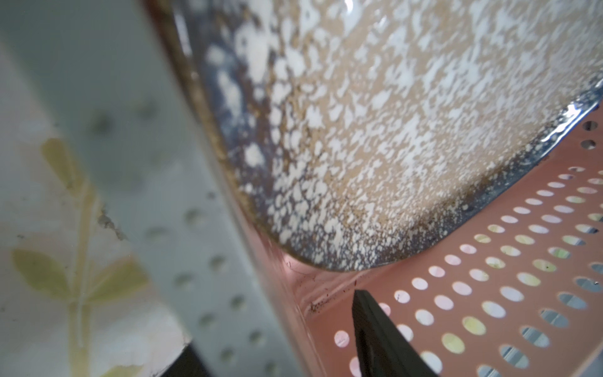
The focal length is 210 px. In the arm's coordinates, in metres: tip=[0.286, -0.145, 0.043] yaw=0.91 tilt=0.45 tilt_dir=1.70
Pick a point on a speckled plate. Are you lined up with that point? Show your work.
Speckled plate: pixel (377, 113)
Going straight down, the gripper lands at: (282, 270)
Error right in the image ≈ 0.024 m
Error up in the image ≈ 0.075 m
Image right, in the arm's axes = (cos(yaw), sin(yaw)) = (cos(0.91), sin(0.91)) = (0.614, 0.790)
Image up, in the arm's axes = (-sin(yaw), cos(yaw)) = (-0.790, 0.614)
Move = error right × image right + error up × image up = 0.024 × (0.614, 0.790) + 0.075 × (-0.790, 0.614) = (-0.045, 0.065) m
Goal = tip + move = (0.286, -0.145) + (-0.045, 0.065) = (0.241, -0.080) m
Length of the move = √((-0.045)² + 0.065²) = 0.079 m
Lined up (within 0.02 m)? 0.079 ≥ 0.02, so no
